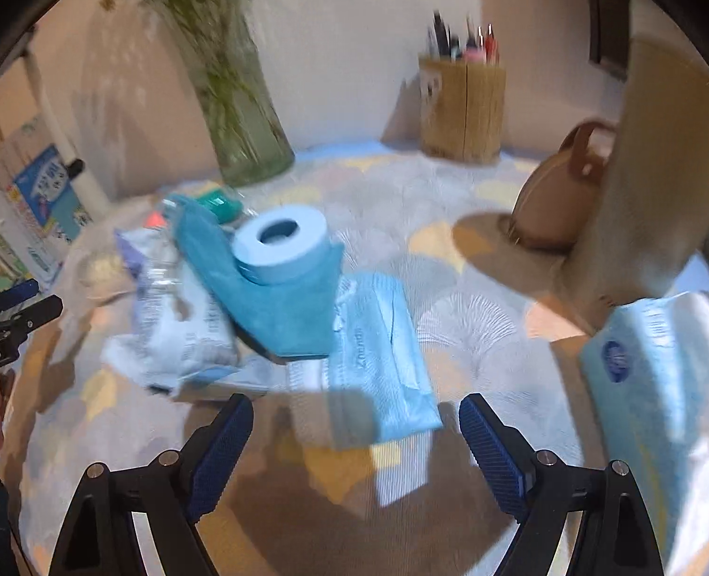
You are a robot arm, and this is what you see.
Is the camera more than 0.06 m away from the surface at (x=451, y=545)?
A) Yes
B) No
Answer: A
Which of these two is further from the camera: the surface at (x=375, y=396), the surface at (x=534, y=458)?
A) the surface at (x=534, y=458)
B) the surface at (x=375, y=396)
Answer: B
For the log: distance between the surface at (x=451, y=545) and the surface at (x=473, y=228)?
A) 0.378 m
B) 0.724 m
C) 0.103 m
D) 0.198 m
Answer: D
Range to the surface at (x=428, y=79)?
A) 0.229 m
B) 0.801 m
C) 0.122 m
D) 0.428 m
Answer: A
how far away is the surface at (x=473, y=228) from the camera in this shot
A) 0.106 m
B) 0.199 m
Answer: B
